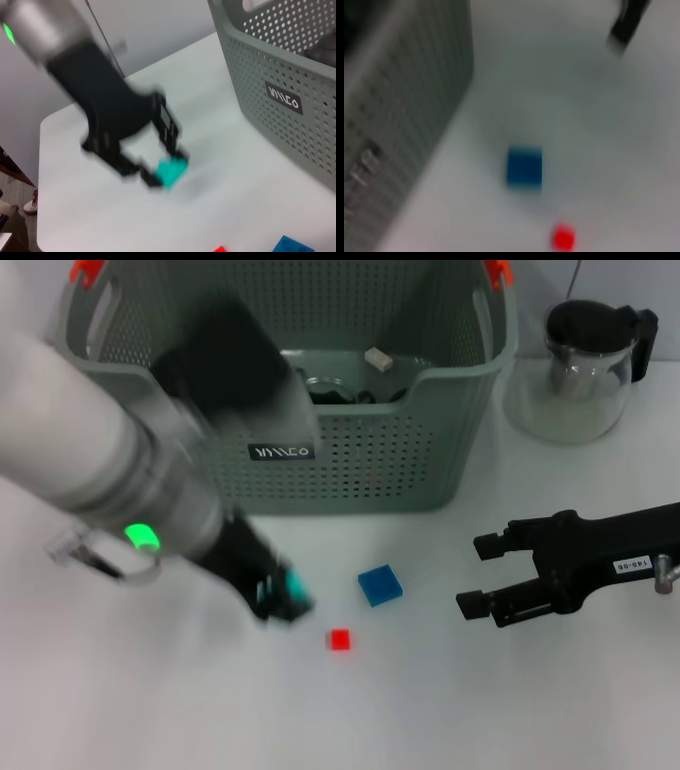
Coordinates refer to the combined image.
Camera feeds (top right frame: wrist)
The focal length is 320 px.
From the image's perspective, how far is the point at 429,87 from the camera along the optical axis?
224mm

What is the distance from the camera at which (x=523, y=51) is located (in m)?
0.362

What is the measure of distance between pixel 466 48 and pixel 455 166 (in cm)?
11.5

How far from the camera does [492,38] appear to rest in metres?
0.367

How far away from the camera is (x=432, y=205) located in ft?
0.968

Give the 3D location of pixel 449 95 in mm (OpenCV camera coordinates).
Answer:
(-49, -27, 265)

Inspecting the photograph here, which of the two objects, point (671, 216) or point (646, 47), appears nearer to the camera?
point (671, 216)

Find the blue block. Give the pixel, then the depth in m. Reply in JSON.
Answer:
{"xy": [524, 167], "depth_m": 0.303}

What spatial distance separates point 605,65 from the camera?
1.178ft

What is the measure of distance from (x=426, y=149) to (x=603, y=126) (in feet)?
0.593

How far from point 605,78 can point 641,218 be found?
0.493 ft

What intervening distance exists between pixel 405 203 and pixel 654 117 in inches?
10.30

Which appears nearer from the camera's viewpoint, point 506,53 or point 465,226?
point 465,226

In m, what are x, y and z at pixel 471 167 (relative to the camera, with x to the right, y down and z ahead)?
(-0.036, 0.038, 0.311)

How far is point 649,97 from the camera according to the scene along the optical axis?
346mm

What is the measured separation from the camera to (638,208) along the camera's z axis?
30.2cm

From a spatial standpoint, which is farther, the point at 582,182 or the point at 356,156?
the point at 582,182

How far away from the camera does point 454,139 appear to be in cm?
32.1

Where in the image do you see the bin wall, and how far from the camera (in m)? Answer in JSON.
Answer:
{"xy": [397, 104], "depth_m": 0.192}
